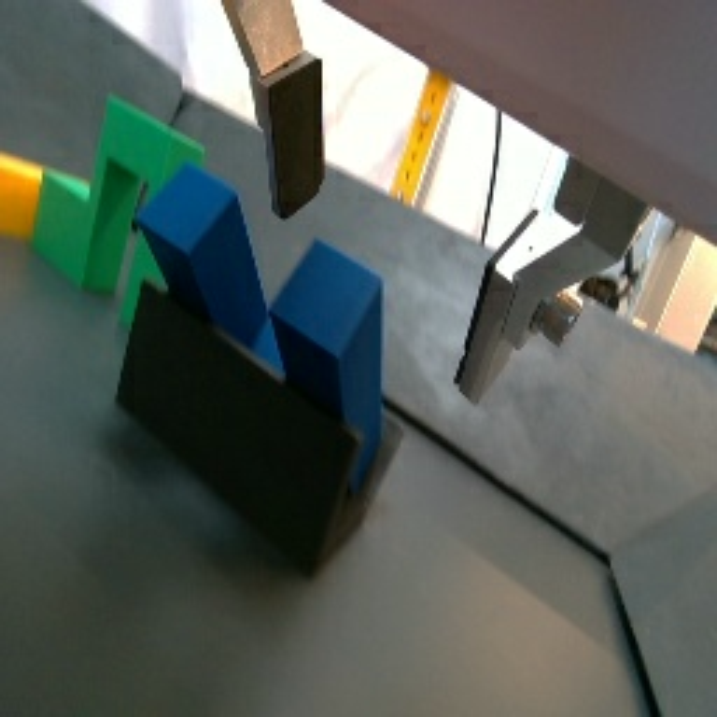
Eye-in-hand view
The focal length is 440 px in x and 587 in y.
Does the spot at pixel (396, 172) sit beyond the 60 inches mark from the camera?
[A] No
[B] Yes
Answer:
A
between the spot at pixel (494, 485) and the spot at pixel (634, 270) which is further from camera
[A] the spot at pixel (494, 485)
[B] the spot at pixel (634, 270)
Answer:
B
Checking: how far is the spot at pixel (261, 611) from my camera right now?
[A] 4 inches
[B] 6 inches
Answer:
B
How far from the camera would you say the spot at pixel (463, 567) is?
[A] 7 inches
[B] 9 inches
Answer:
B
How far does the spot at pixel (438, 399) lie from the point of view of this shot?
[A] 32 inches
[B] 4 inches
[C] 16 inches
[D] 8 inches
Answer:
C
